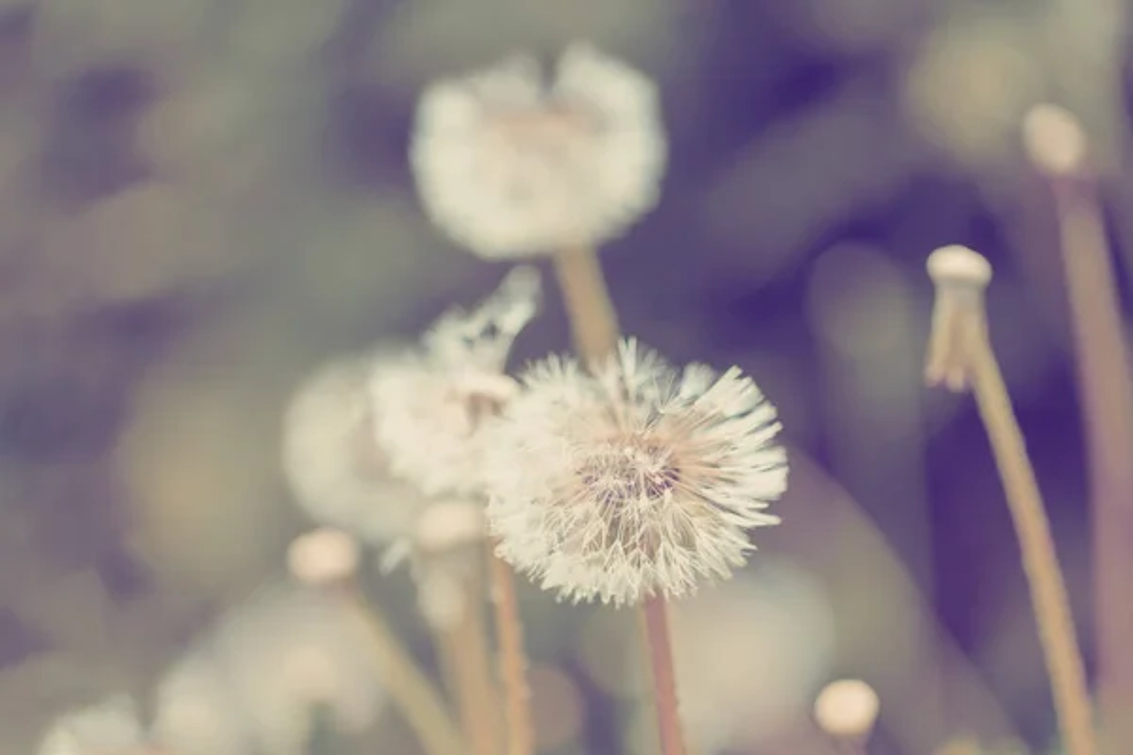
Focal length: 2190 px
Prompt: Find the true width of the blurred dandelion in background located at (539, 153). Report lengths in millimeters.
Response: Close to 49 millimeters.

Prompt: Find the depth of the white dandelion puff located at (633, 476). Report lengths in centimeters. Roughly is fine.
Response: Depth: 30 centimeters.

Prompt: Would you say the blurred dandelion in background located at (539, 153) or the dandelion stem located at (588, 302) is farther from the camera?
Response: The blurred dandelion in background, it's more distant.

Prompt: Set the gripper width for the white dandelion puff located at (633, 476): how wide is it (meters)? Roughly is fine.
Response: Probably around 0.04 meters.

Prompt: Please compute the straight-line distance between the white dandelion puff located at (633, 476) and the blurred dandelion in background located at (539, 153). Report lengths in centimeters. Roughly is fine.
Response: Roughly 15 centimeters in a straight line.

